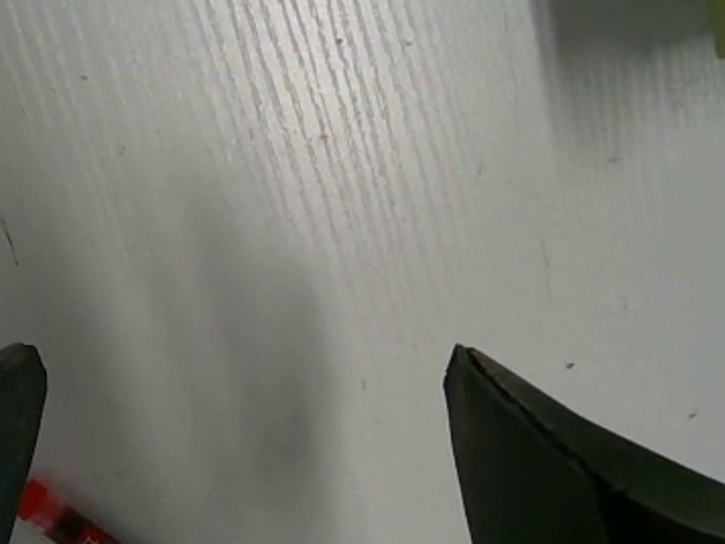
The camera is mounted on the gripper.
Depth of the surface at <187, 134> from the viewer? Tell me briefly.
Estimated at 19.0 centimeters.
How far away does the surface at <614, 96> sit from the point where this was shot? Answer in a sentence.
It's 21.6 centimeters away.
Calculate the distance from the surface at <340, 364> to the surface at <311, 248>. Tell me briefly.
About 3.2 centimeters apart.
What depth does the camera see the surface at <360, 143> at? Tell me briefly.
Maybe 20.1 centimeters.
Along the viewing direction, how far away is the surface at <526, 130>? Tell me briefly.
21.2 centimeters.
